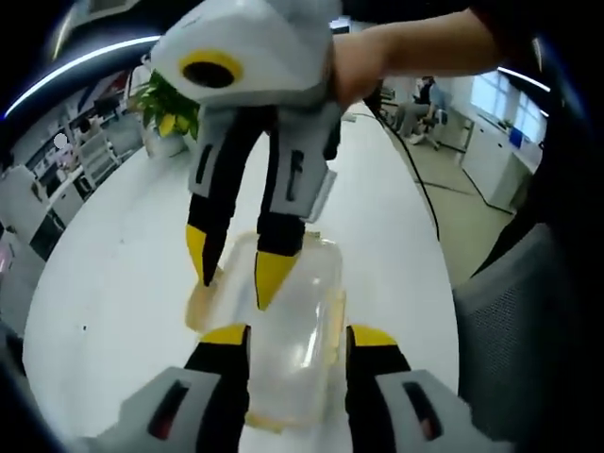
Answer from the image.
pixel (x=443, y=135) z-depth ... 252.5 centimeters.
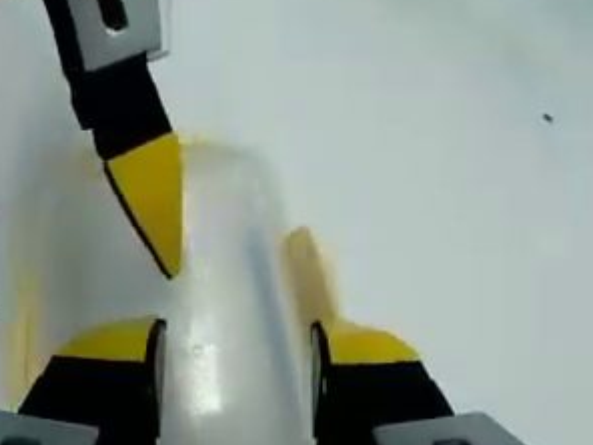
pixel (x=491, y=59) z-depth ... 38.9 centimeters.
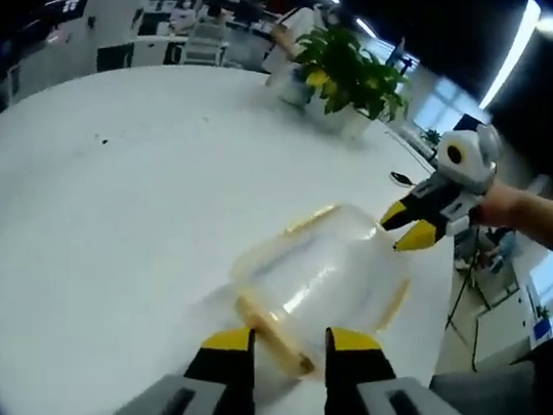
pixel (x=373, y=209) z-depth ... 40.5 centimeters.
